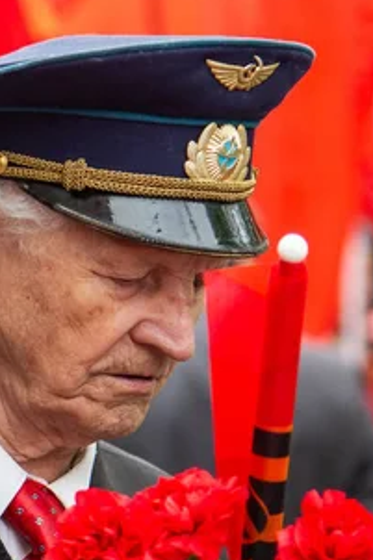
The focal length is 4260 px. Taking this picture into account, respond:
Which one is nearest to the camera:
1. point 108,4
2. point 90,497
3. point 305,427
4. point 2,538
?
point 90,497

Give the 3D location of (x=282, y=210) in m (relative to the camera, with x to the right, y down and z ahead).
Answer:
(0.37, -0.27, 16.29)

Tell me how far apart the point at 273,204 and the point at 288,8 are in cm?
90

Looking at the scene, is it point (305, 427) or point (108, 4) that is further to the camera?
point (108, 4)

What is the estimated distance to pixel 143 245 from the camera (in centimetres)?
542

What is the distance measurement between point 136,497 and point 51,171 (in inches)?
30.8

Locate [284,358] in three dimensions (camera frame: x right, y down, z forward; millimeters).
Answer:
(111, 89, 4807)

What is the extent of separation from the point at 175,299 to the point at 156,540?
868mm

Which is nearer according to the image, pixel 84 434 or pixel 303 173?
pixel 84 434

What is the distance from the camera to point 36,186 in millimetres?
5511

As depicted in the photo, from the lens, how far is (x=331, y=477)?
11.2 meters

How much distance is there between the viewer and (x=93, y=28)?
15.1 m

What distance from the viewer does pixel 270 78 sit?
559cm

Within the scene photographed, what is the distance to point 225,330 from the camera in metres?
5.36

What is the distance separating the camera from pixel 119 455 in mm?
6454

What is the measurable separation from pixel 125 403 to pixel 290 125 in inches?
433

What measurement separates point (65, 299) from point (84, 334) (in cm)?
5

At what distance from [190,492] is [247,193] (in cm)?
100

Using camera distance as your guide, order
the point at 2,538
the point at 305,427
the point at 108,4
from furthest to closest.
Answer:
the point at 108,4 → the point at 305,427 → the point at 2,538

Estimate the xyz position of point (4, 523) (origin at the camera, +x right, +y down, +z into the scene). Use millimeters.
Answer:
(-244, 327, 5705)

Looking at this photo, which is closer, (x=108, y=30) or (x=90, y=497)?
(x=90, y=497)

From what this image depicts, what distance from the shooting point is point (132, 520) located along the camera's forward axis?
470 cm

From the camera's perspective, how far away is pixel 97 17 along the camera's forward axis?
15.2 m
